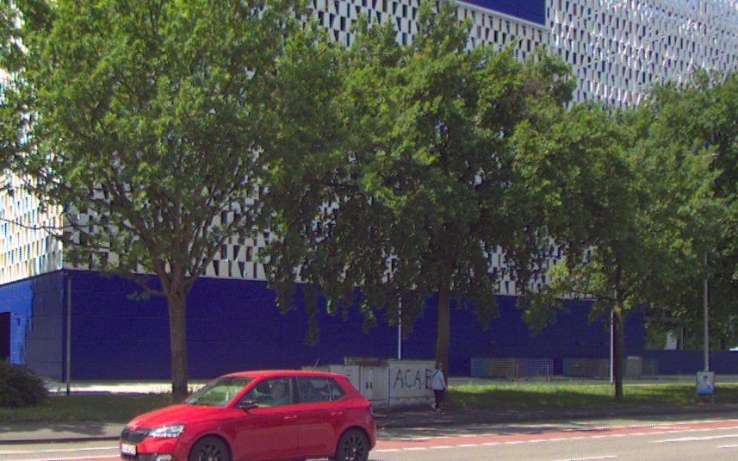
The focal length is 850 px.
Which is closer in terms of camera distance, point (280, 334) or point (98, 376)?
point (98, 376)

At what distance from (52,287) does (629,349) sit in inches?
1492

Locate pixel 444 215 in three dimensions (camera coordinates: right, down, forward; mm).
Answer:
(2491, -433, 30332)

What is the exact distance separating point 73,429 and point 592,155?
59.9 ft

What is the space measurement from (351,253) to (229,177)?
931 centimetres

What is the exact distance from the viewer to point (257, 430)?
1159cm

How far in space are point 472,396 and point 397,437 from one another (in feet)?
46.4

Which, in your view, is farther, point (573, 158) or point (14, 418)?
point (573, 158)

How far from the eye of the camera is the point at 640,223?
114 ft

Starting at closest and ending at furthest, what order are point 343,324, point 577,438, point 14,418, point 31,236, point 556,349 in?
point 577,438 → point 14,418 → point 31,236 → point 343,324 → point 556,349

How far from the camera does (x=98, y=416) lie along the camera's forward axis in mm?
19999

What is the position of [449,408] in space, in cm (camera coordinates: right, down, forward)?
(239, 517, 2593)

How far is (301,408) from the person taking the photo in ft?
39.5

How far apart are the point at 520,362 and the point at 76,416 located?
124 ft

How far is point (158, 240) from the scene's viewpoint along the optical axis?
21.4 meters

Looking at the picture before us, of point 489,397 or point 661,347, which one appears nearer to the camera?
point 489,397

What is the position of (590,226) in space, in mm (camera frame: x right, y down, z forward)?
(7406, -35, 30815)

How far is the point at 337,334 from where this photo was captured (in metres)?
44.9

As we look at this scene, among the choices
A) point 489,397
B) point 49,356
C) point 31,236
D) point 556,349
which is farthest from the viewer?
point 556,349

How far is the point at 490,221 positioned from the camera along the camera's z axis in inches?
1214

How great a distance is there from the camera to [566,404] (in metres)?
28.8

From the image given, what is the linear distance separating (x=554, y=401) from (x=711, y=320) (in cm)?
1345

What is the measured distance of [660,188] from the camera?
41.6 meters
